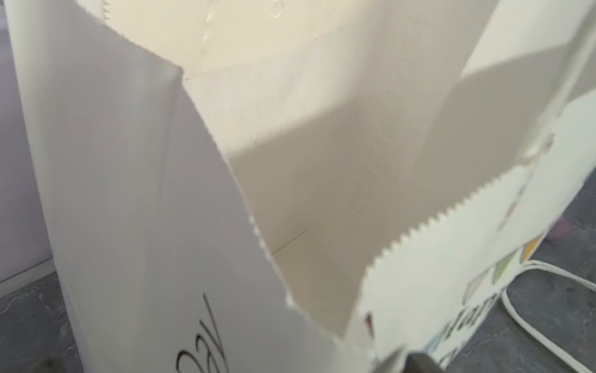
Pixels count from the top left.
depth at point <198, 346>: 0.116 m
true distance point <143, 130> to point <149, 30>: 0.058 m
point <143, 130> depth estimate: 0.102 m
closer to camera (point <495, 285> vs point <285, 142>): Point <495, 285>
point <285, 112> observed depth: 0.237 m
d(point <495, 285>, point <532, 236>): 0.020 m
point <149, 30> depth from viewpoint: 0.143 m
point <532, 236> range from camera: 0.162 m
